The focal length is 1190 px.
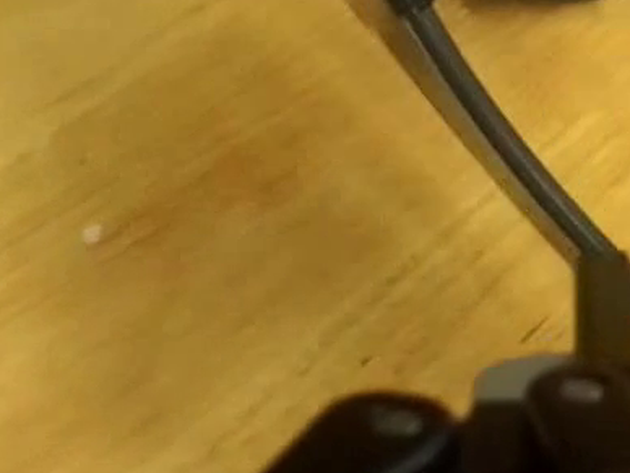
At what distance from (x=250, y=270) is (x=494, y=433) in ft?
0.638

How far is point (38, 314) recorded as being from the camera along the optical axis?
1.007 feet

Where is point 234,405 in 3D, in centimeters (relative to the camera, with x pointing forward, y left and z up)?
(31.1, 1.9, -4.2)

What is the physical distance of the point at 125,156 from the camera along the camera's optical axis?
12.38 inches

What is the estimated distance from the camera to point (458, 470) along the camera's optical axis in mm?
117

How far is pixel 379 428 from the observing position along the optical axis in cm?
11.6

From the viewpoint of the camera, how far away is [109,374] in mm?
308

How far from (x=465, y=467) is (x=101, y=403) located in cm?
20.1

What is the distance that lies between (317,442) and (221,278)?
199 millimetres

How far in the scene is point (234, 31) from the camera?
32.3 cm

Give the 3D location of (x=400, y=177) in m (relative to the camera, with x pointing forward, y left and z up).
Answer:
(0.325, -0.023, 0.016)

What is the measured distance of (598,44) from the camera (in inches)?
13.37

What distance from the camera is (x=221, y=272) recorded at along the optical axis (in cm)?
31.4

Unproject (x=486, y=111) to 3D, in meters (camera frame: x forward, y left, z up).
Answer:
(0.315, -0.045, 0.033)

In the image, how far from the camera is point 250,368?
313 mm

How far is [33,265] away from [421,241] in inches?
3.76

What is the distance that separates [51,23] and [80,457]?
10.6cm

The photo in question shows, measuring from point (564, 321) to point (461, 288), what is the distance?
30 millimetres
